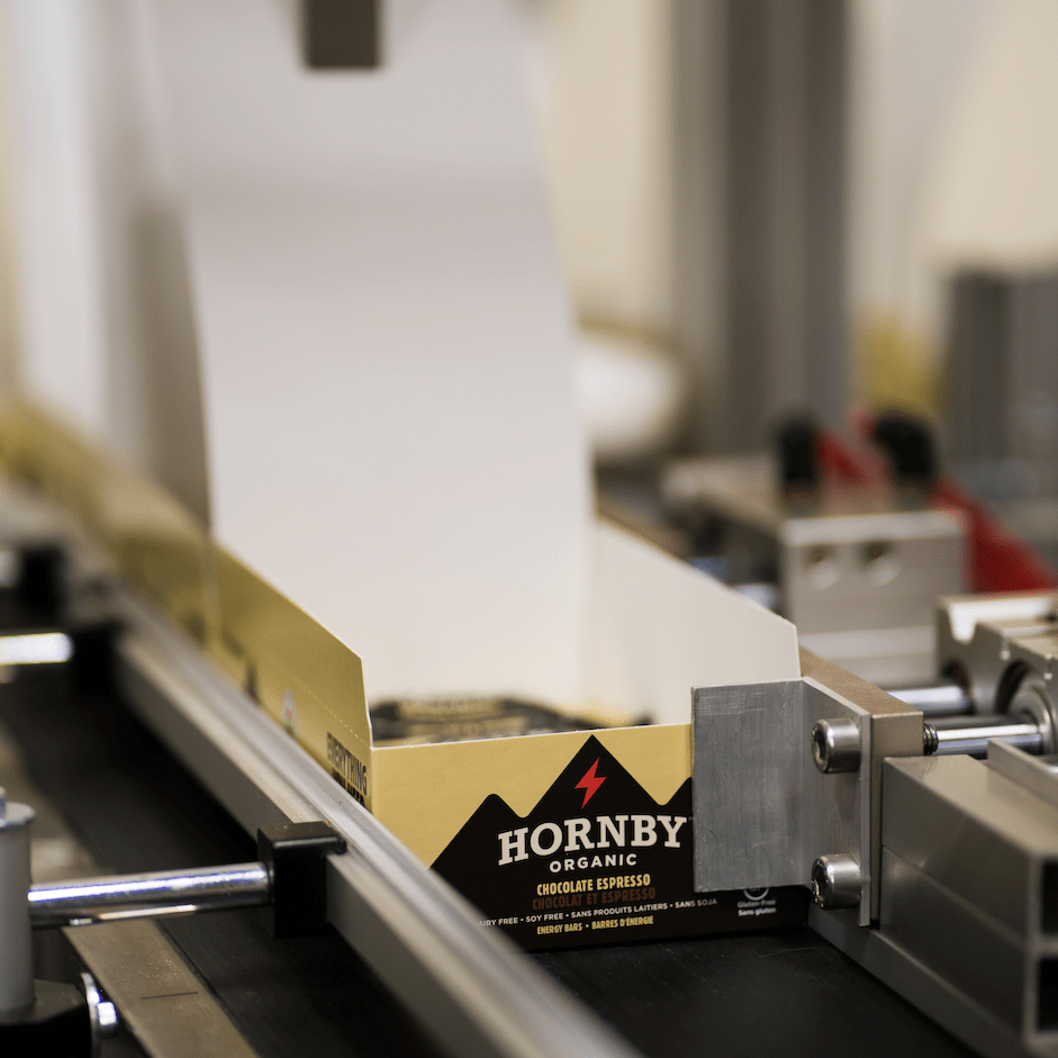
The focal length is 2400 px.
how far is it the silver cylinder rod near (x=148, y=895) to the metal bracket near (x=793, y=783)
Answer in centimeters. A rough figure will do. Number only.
20
